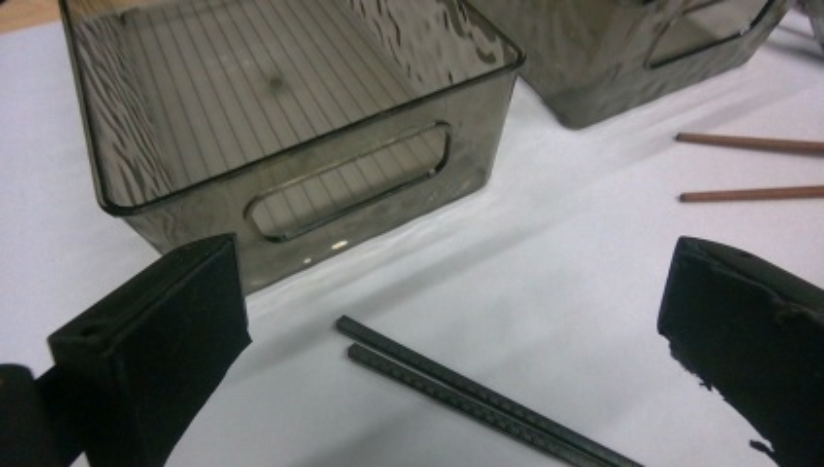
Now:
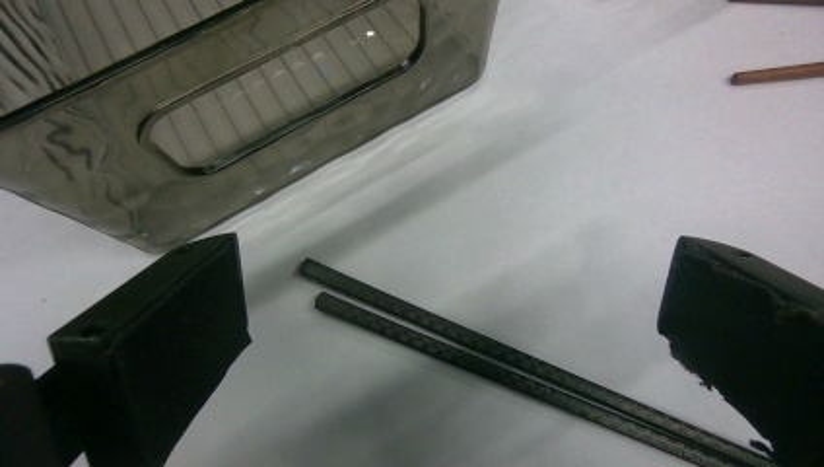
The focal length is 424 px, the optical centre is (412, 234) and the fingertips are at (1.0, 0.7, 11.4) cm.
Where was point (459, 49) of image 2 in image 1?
[471, 163]
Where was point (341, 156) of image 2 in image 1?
[373, 238]
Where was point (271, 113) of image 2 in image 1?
[322, 204]
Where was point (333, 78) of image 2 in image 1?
[372, 181]
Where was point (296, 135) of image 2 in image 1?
[345, 219]
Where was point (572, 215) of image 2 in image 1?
[558, 293]
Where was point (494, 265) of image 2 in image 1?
[494, 329]
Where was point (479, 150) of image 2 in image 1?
[484, 239]
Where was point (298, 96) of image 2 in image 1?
[344, 193]
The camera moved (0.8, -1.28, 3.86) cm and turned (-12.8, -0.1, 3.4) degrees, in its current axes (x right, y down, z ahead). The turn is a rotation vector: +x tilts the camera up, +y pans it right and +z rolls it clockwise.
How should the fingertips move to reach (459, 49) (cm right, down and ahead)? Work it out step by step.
In image 1: (471, 163)
Lens distortion: small
Corrected for the turn = (471, 163) rotated by (12.8, 0.1, -3.4) degrees = (468, 56)
Parallax in x = 468 − 459 = 9 px, too small to triangulate
Depth ≈ 14.8 cm
Right of the camera = (x − centre x) × depth ÷ focal length = (459 − 412) × 14.8 ÷ 424 = 1.6 cm
Down from the camera = (y − centre y) × depth ÷ focal length = (49 − 234) × 14.8 ÷ 424 = -6.5 cm
Offset = (right, down, depth) − fingertips = (1.6, -6.5, 14.8) − (1.0, 0.7, 11.4) = (0.6, -7.2, 3.4) cm
Between the fingers? no
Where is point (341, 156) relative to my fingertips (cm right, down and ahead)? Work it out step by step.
In image 1: (373, 238)
Lens distortion: small
Corrected for the turn = (373, 238) rotated by (12.8, 0.1, -3.4) degrees = (370, 144)
Parallax in x = 370 − 341 = 29 px
Pixels from centre = 370 − 412 = -42 px
Depth = (focal length × move right − pixels from centre × move ahead) ÷ parallax = (424 × 0.8 − (-42) × 3.86) ÷ 29 = (339.2 − (-162.12)) ÷ 29 = 501.32 ÷ 29 = 17.3 cm
Right of the camera = (x − centre x) × depth ÷ focal length = (341 − 412) × 17.3 ÷ 424 = -2.9 cm
Down from the camera = (y − centre y) × depth ÷ focal length = (156 − 234) × 17.3 ÷ 424 = -3.2 cm
Offset = (right, down, depth) − fingertips = (-2.9, -3.2, 17.3) − (1.0, 0.7, 11.4) = (-3.9, -3.9, 5.9) cm
Between the fingers? no
